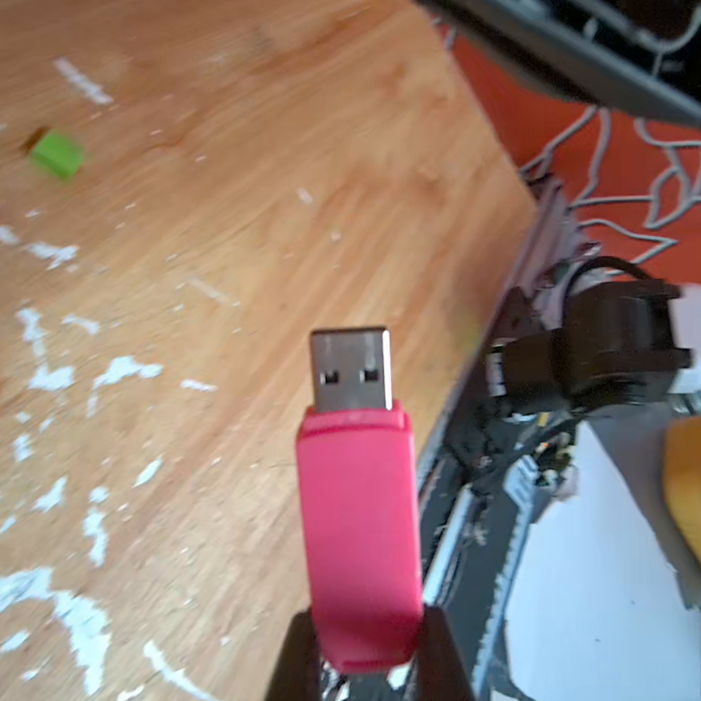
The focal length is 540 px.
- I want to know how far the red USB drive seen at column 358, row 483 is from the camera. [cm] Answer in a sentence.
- From where the picture was taken, the red USB drive seen at column 358, row 483 is about 8.2 cm away.
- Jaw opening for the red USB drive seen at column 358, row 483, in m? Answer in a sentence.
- Width-wise, the red USB drive seen at column 358, row 483 comes in at 0.018 m.
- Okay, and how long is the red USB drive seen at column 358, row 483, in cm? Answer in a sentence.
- At full length, the red USB drive seen at column 358, row 483 measures close to 5.2 cm.
